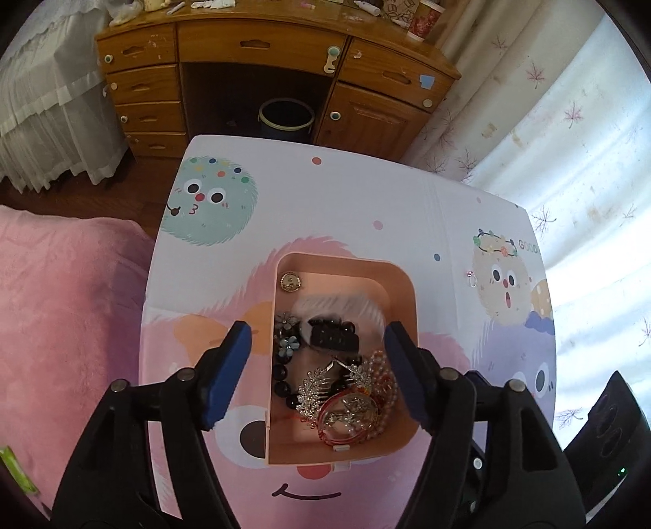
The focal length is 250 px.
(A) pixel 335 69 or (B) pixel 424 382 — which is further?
(A) pixel 335 69

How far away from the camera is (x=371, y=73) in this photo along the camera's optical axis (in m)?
0.57

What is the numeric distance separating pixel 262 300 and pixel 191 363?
0.09 metres

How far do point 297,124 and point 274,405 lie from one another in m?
1.04

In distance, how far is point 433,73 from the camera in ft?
1.74

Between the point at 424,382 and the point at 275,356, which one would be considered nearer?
the point at 424,382

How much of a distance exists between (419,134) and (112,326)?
1.05 meters

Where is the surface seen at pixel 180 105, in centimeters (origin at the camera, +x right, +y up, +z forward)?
(-49.3, 53.1, 66.9)

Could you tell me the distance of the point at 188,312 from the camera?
210 mm

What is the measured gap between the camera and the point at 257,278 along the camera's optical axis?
0.785 ft

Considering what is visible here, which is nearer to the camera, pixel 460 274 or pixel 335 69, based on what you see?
pixel 460 274

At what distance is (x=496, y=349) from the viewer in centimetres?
27.3

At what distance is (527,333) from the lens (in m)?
0.30

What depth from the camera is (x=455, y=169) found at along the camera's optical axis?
62.5cm

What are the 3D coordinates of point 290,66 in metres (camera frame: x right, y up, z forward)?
(-0.084, 0.545, 0.567)

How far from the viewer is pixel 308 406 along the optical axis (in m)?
0.18

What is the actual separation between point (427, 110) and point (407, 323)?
746mm
